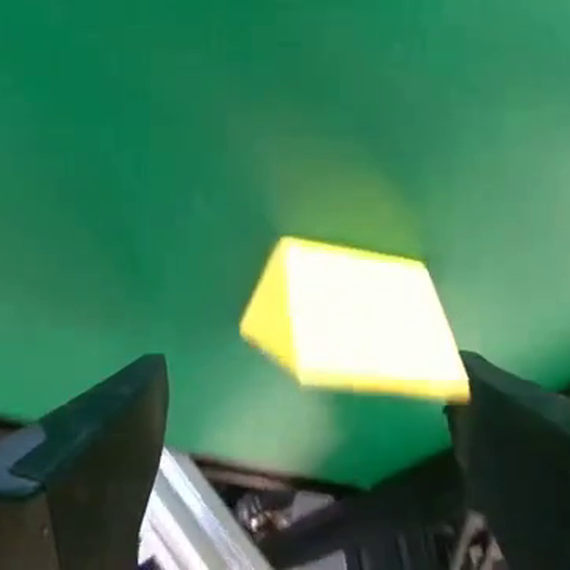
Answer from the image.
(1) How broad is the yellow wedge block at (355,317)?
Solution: 4.3 cm
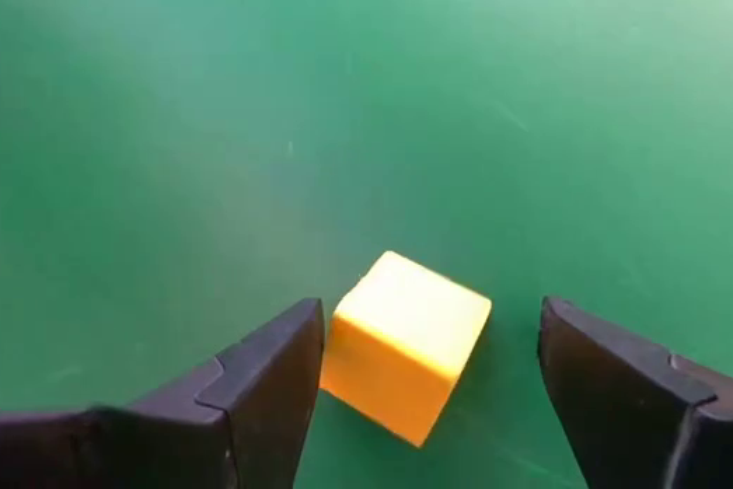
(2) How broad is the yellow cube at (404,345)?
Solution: 2.9 cm
